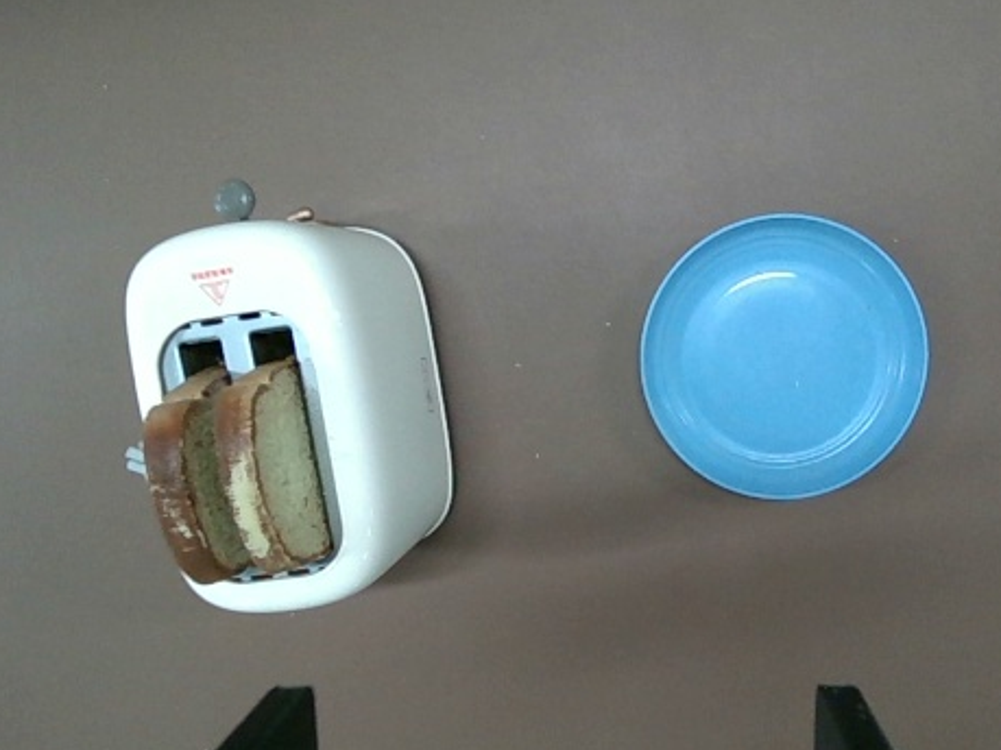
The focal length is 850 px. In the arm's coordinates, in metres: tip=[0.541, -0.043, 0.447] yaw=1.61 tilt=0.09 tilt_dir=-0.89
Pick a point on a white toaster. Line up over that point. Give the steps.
White toaster: at (238, 297)
Where the gripper would land: (651, 385)
Offset right in the picture ≈ -0.219 m
Offset up in the picture ≈ 0.071 m
Picture right, in the arm's axes = (cos(yaw), sin(yaw)) = (cos(1.61), sin(1.61)) = (-0.039, 0.999)
Picture up, in the arm's axes = (-sin(yaw), cos(yaw)) = (-0.999, -0.039)
Move = offset right × picture right + offset up × picture up = -0.219 × (-0.039, 0.999) + 0.071 × (-0.999, -0.039) = (-0.062, -0.222) m
Goal = tip + move = (0.541, -0.043) + (-0.062, -0.222) = (0.479, -0.265) m
Length of the move = √((-0.062)² + (-0.222)²) = 0.230 m
Lined up to begin with (within 0.02 m)? 0.230 ≥ 0.02, so no
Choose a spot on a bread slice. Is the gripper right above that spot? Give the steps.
Bread slice: at (273, 489)
Where the gripper would land: (651, 385)
Offset right in the picture ≈ -0.183 m
Offset up in the picture ≈ -0.024 m
Picture right, in the arm's axes = (cos(yaw), sin(yaw)) = (cos(1.61), sin(1.61)) = (-0.039, 0.999)
Picture up, in the arm's axes = (-sin(yaw), cos(yaw)) = (-0.999, -0.039)
Move = offset right × picture right + offset up × picture up = -0.183 × (-0.039, 0.999) + (-0.024) × (-0.999, -0.039) = (0.031, -0.182) m
Goal = tip + move = (0.541, -0.043) + (0.031, -0.182) = (0.572, -0.225) m
Length of the move = √(0.031² + (-0.182)²) = 0.185 m
Lined up (within 0.02 m)? 0.185 ≥ 0.02, so no
